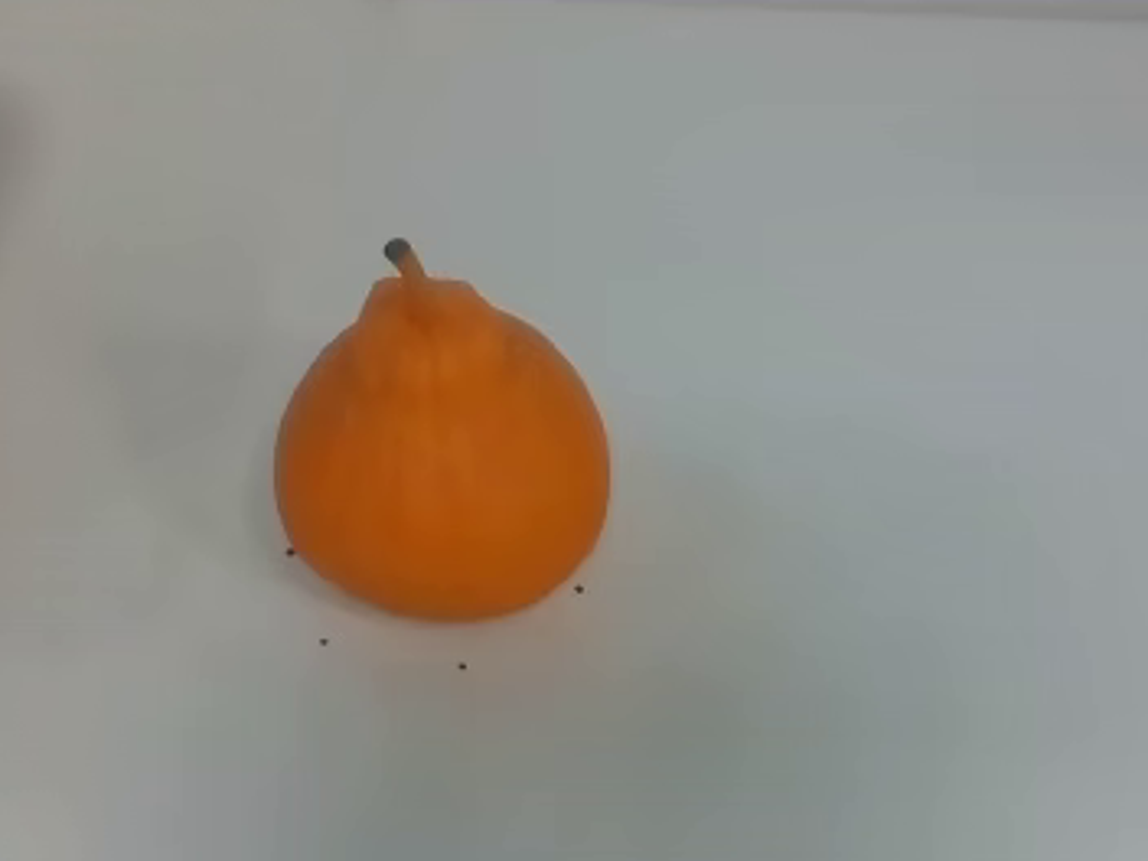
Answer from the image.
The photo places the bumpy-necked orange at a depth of 46.3cm.
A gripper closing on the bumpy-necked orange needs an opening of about 8.3cm.
